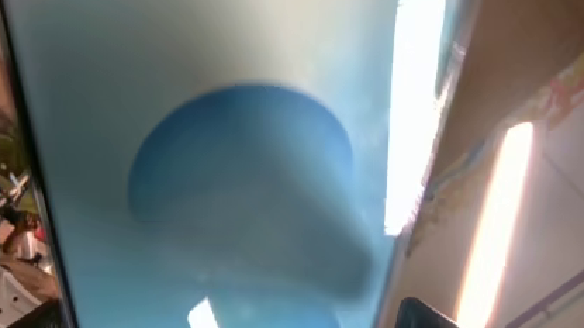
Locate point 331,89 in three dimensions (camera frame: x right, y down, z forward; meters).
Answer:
(0.006, -0.012, 0.076)

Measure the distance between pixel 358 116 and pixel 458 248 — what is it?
10.397 feet

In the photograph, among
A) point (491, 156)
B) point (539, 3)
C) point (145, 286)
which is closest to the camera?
point (145, 286)

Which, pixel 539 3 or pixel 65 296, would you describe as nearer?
pixel 65 296

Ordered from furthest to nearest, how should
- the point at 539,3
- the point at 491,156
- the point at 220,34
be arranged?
the point at 491,156, the point at 539,3, the point at 220,34

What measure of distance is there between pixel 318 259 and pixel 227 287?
0.019 m

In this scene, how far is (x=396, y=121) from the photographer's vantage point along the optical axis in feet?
0.263

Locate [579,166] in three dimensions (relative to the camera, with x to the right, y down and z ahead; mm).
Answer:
(1668, 16, 2881)

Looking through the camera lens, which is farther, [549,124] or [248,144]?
[549,124]

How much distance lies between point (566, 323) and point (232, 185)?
10.071 ft

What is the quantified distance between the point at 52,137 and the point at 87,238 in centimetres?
2.1

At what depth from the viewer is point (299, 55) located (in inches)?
2.84

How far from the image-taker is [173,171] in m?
0.078

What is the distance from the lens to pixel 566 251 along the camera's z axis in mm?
2742

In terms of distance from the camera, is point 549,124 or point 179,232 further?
point 549,124

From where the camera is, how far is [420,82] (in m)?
0.077

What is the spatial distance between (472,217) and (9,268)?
2944mm

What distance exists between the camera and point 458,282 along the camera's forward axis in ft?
9.852

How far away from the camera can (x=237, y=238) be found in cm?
8.7

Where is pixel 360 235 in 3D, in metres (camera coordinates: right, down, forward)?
(0.013, 0.014, 0.091)

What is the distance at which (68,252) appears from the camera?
8.1 cm

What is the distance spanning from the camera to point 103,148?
0.073 metres
